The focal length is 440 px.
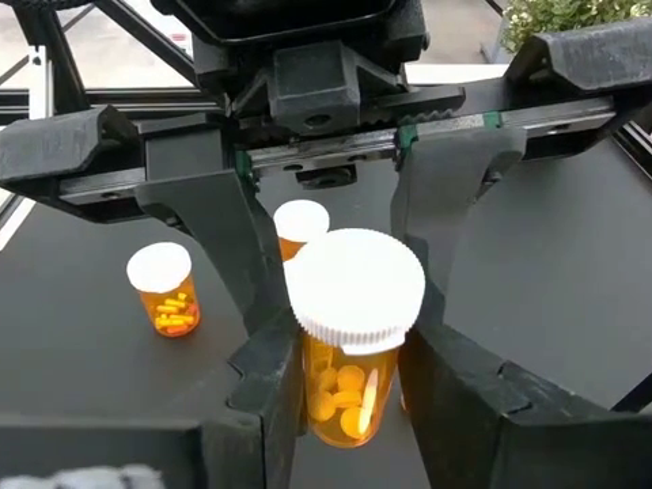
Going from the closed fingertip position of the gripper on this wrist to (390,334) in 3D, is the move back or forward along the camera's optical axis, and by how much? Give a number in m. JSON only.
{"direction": "back", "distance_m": 0.030}

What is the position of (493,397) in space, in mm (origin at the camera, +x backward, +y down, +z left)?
(-63, 22, -24)

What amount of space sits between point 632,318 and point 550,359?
0.090m

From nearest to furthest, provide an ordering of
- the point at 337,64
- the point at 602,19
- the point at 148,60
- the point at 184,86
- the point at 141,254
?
the point at 337,64
the point at 141,254
the point at 602,19
the point at 184,86
the point at 148,60

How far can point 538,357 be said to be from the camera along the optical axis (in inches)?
13.55

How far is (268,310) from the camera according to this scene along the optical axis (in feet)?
0.392

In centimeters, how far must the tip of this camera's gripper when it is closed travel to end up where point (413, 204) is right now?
3.5

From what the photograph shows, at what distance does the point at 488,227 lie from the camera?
45.1cm

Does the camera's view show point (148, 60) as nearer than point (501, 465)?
No

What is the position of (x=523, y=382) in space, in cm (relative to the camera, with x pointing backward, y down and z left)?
(-6.7, 2.1, -3.0)

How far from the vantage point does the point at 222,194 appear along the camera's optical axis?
114 mm

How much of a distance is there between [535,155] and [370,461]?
0.220m

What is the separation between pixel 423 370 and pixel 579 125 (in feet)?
0.303

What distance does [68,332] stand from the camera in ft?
1.147

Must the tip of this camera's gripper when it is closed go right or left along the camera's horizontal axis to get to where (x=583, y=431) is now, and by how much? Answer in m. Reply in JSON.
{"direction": "right", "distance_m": 0.020}

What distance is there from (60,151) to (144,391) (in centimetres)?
25.1

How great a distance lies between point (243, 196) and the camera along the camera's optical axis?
11.5 centimetres

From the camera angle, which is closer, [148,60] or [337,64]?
[337,64]

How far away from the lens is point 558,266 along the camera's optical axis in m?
0.414

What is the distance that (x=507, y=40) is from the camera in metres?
0.505

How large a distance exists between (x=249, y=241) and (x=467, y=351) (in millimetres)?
64

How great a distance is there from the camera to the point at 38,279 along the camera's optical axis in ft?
1.278

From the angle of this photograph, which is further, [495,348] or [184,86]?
[184,86]

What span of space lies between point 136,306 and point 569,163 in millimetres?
505

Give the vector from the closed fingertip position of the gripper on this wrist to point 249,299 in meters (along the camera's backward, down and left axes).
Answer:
(-0.011, -0.004, 0.026)

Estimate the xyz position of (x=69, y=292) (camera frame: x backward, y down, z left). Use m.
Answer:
(-0.379, 0.043, 0.229)

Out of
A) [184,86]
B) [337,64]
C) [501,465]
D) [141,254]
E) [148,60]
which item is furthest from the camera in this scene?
[148,60]
